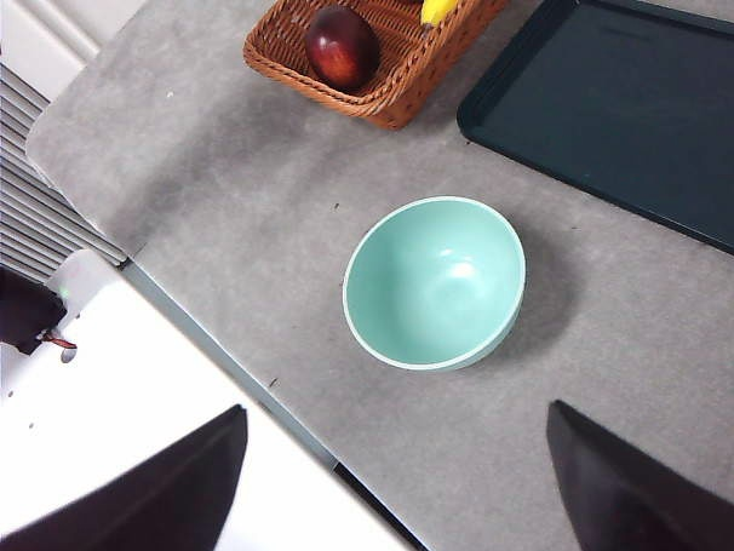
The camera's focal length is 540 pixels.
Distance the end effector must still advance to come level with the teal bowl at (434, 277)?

271 mm.

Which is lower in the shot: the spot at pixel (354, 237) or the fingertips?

In the shot, the fingertips appear lower than the spot at pixel (354, 237).

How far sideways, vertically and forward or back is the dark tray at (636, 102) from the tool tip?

174 mm right, 54 mm up and 318 mm forward from the fingertips.

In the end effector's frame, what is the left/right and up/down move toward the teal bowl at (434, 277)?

To line the gripper up with the teal bowl at (434, 277) in its own frame, it should move 27 mm right and 65 mm down.

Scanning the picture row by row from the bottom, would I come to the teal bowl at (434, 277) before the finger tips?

No.

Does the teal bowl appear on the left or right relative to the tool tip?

Right, I think.

